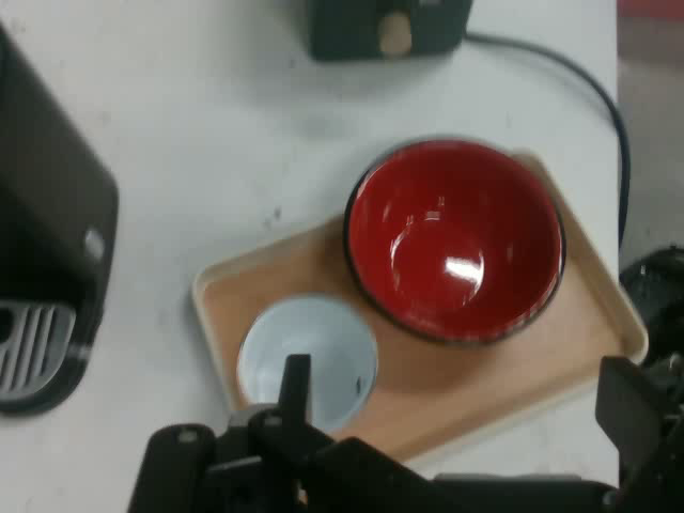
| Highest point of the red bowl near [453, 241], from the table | 63 mm |
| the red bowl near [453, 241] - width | 152 mm |
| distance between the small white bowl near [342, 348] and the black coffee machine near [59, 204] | 212 mm |
